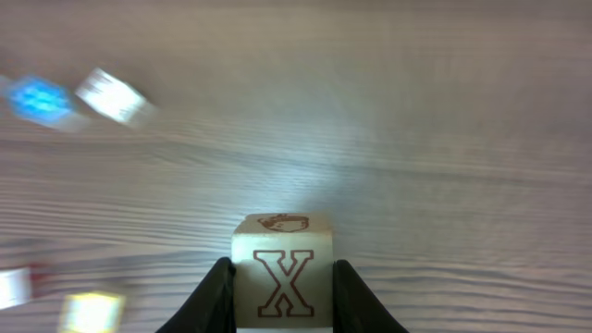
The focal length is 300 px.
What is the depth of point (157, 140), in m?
0.291
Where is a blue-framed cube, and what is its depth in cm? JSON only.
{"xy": [40, 102], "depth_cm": 26.6}
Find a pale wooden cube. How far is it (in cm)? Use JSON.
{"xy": [282, 241], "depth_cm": 8.5}
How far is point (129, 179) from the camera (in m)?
0.287
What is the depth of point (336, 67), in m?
0.293
